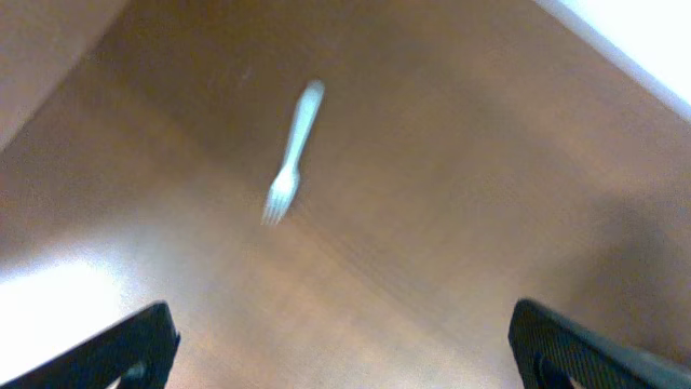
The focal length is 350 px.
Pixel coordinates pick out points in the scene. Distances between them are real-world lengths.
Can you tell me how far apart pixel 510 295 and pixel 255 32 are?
446mm

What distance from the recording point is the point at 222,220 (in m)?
0.417

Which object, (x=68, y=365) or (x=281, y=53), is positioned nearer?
(x=68, y=365)

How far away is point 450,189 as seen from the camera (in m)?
0.427

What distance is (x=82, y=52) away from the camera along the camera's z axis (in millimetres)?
414

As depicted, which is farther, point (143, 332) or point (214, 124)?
point (214, 124)

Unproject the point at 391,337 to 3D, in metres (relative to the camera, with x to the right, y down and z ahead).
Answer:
(0.054, 0.170, 0.419)

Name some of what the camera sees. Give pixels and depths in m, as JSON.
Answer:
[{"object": "fork", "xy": [289, 157], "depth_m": 0.420}]

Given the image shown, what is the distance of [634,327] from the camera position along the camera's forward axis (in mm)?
428

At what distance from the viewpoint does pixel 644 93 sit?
439mm

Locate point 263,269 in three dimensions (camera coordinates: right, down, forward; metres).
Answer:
(-0.098, 0.088, 0.417)

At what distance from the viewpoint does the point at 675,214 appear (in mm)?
435

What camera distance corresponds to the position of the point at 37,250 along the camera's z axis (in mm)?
411

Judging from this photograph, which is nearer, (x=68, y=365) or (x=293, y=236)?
(x=68, y=365)

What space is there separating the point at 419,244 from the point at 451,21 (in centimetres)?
28.0

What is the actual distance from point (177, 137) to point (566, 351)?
43.8cm

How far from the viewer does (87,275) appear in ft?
1.350

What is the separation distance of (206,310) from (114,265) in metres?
0.122
